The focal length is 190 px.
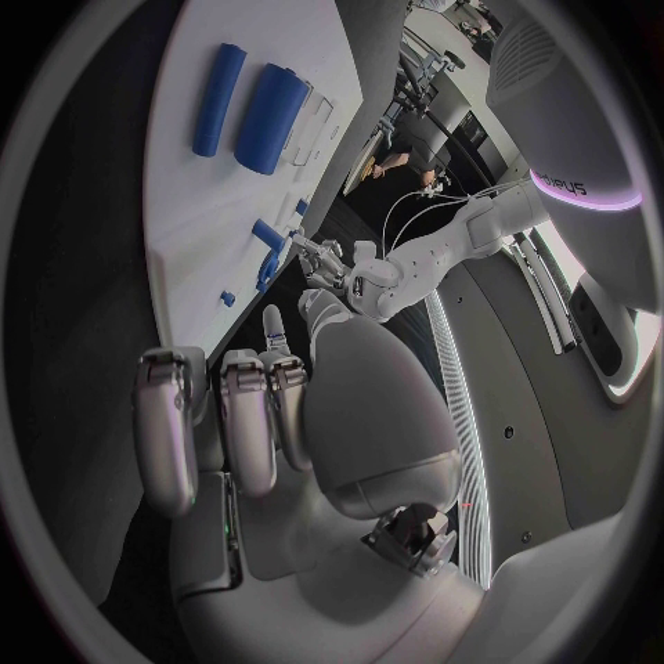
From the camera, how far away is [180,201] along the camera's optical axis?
0.289ft

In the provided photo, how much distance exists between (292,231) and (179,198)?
0.308 metres

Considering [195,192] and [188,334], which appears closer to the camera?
[195,192]

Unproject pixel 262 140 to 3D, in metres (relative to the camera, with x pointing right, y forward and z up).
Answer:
(-0.043, 0.095, 0.101)

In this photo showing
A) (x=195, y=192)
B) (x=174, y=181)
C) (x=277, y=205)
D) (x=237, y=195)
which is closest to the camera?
(x=174, y=181)

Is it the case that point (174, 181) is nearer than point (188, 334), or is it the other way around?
point (174, 181)

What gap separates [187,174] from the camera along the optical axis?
0.269 feet

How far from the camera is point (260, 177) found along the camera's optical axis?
0.163m

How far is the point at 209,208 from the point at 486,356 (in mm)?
2365

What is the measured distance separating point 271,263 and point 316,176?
6.48 inches

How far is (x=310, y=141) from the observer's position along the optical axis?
0.170 m

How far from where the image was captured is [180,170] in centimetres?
7.5

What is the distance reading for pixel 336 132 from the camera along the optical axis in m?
0.254

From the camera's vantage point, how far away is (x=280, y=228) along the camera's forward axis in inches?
12.13

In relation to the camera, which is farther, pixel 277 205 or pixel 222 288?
pixel 277 205

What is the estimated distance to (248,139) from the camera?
9.4 centimetres

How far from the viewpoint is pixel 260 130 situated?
9.1 centimetres

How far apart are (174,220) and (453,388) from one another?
2.214 m

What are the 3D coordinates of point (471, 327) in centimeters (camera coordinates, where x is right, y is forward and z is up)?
(178.0, 191.6, 3.7)

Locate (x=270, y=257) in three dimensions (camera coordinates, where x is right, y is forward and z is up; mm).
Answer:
(-106, 336, 110)

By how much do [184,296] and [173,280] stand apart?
0.078 feet

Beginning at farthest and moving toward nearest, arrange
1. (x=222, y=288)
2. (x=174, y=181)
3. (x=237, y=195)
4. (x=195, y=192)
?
(x=222, y=288) → (x=237, y=195) → (x=195, y=192) → (x=174, y=181)

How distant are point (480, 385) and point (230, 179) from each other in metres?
2.252
